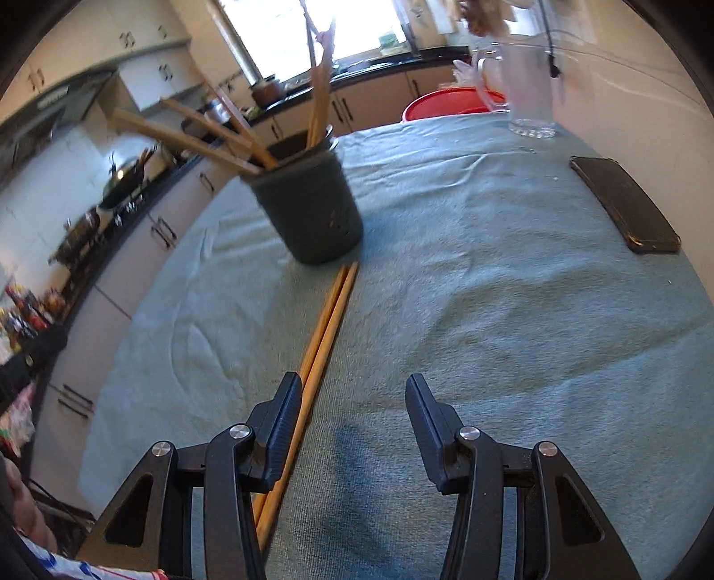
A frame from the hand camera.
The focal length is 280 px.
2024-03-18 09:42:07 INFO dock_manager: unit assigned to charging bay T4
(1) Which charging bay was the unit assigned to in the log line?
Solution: The unit was assigned to charging bay T4.
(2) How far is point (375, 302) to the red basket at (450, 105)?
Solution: around 33.9 in
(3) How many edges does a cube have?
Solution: Twelve edges
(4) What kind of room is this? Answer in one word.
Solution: Kitchen
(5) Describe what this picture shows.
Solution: Two black gripper jaws point toward a cloth-covered table in a kitchen, with a pair of wooden sticks, a dark container holding more sticks, a phone and a clear glass mug on it.
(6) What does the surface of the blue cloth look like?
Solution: It looks like woven fabric with creases and wrinkles.
